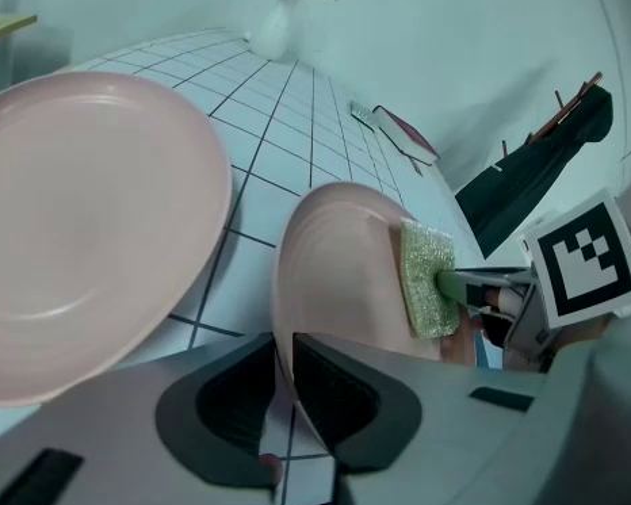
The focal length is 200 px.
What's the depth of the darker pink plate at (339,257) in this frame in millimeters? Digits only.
184
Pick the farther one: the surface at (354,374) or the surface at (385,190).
surface at (385,190)
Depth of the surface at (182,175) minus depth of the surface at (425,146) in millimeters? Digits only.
-464
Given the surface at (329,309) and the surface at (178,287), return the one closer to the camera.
surface at (178,287)
